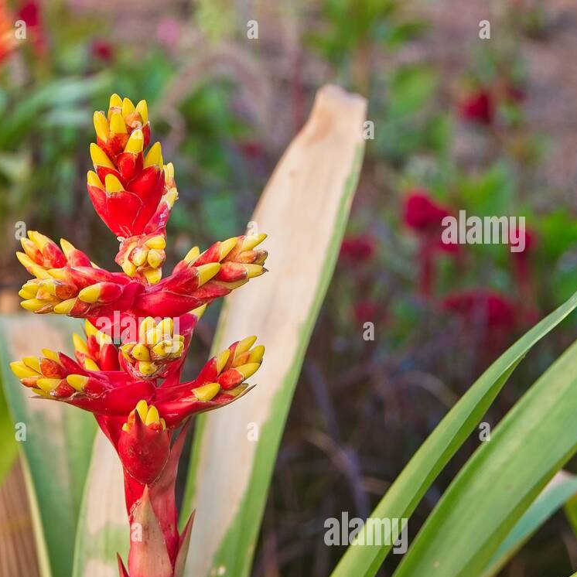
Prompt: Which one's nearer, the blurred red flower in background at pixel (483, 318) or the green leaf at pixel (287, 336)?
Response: the green leaf

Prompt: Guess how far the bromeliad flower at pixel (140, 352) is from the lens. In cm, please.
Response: about 74.3 centimetres

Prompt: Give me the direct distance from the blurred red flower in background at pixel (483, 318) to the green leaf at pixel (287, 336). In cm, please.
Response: about 46.4 centimetres

